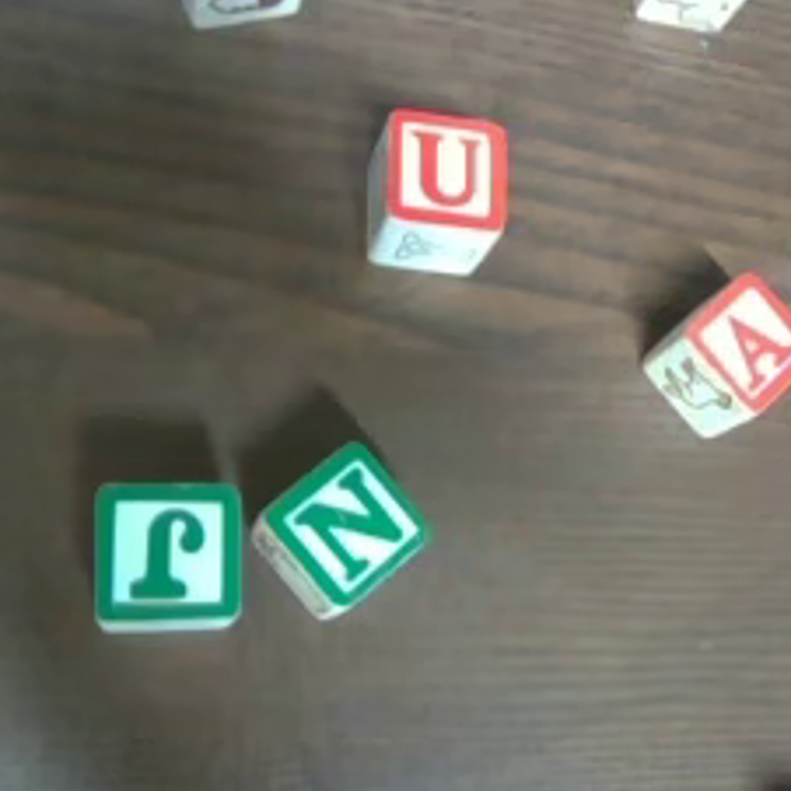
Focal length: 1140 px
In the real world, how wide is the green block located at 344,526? Around 34 mm, I'd say.
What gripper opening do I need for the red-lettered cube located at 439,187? Around 34 mm, I'd say.
